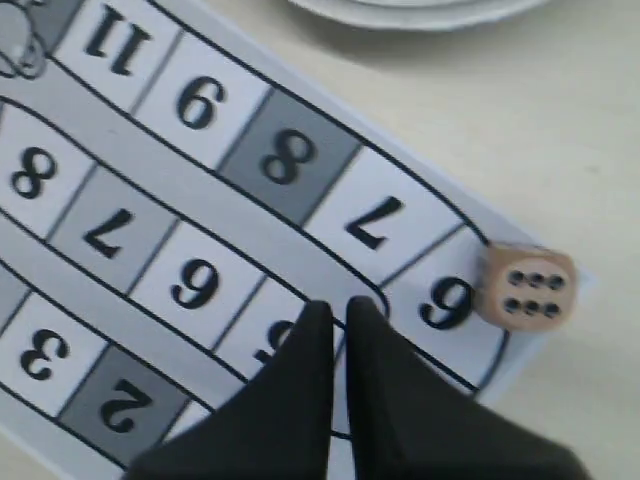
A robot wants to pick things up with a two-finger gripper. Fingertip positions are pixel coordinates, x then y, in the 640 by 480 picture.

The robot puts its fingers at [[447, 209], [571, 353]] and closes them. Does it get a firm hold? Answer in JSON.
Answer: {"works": true}

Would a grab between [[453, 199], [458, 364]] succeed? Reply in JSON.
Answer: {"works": false, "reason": "slips"}

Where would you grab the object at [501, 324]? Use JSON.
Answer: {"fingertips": [[444, 277], [584, 284]]}

